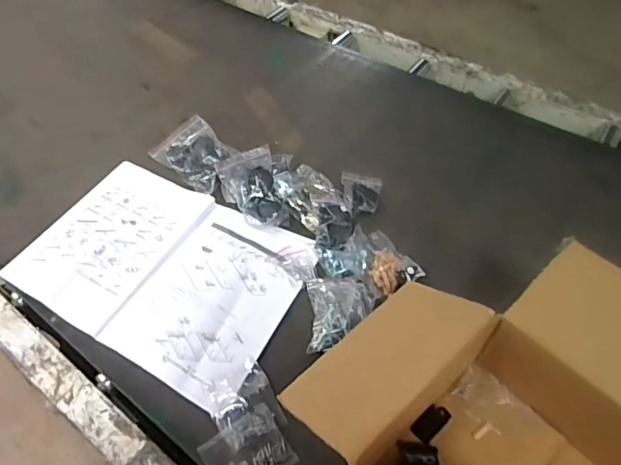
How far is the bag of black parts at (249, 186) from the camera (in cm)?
79.7
